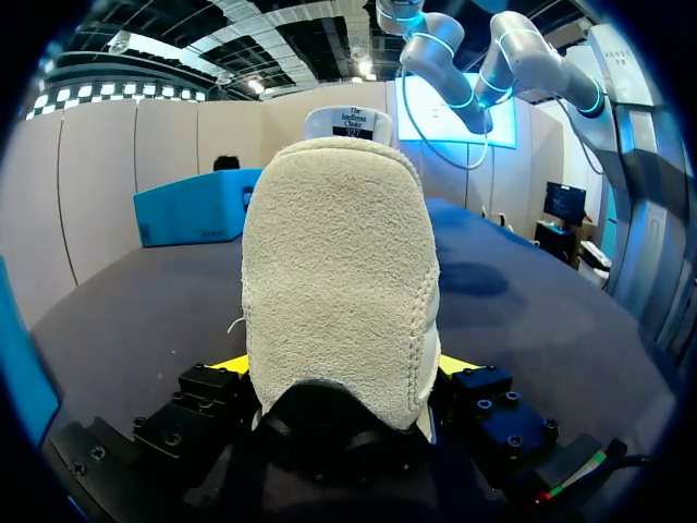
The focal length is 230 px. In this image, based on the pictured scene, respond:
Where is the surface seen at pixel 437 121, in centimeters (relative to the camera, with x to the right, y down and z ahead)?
(76.3, -122.0, 154.7)

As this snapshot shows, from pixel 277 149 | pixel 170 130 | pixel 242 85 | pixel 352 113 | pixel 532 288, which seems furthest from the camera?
pixel 242 85

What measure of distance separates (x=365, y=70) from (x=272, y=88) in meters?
2.154

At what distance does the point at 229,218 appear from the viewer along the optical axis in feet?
1.315

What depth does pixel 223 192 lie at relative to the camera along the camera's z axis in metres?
0.375

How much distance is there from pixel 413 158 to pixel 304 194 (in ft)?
7.360

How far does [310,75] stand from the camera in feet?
12.599

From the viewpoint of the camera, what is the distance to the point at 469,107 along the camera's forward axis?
449 millimetres

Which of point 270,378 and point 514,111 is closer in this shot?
point 270,378

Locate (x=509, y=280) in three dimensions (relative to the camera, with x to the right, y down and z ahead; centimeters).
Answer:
(20.8, 1.8, 24.1)

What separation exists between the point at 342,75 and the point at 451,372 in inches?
229.47

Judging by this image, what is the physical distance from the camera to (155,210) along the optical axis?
378 mm

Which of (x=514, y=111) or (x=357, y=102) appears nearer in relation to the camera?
(x=514, y=111)

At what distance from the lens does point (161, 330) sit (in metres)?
0.159

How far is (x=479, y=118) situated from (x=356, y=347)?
2.484ft

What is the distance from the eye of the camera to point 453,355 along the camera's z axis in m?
0.142

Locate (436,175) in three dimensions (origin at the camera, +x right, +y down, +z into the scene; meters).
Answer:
(0.862, -0.871, 1.974)

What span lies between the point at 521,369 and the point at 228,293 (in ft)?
0.922

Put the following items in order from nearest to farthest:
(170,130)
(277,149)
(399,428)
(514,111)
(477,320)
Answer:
(399,428)
(477,320)
(514,111)
(170,130)
(277,149)

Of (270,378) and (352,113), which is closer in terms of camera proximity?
(270,378)

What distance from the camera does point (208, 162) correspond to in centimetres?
200.2

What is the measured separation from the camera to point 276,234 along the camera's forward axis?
2.32 inches

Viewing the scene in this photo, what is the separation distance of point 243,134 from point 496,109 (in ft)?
8.433
